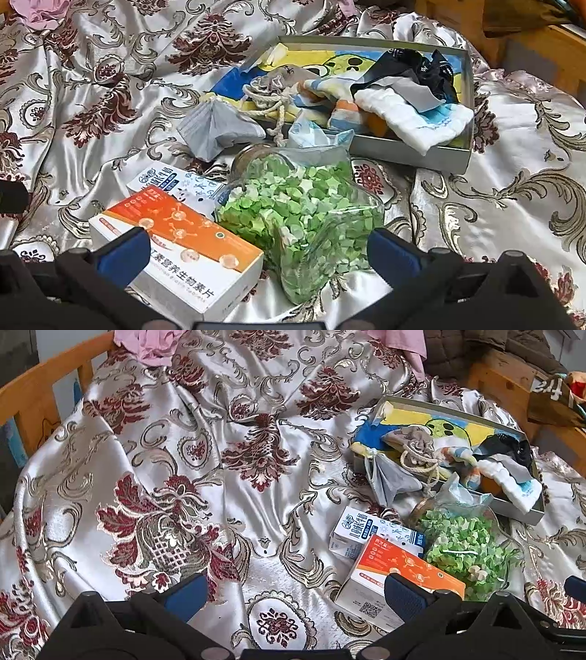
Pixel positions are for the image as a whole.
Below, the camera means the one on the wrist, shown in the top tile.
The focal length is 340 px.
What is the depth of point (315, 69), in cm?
56.7
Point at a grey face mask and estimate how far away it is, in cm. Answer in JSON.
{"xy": [214, 128], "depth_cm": 39.6}
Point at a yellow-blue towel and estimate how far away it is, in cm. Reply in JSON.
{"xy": [345, 113], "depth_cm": 37.3}
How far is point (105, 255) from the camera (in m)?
0.10
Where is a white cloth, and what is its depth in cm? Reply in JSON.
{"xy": [418, 119], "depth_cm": 33.6}
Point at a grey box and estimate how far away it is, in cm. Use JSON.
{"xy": [410, 151], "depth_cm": 34.1}
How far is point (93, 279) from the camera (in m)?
0.07
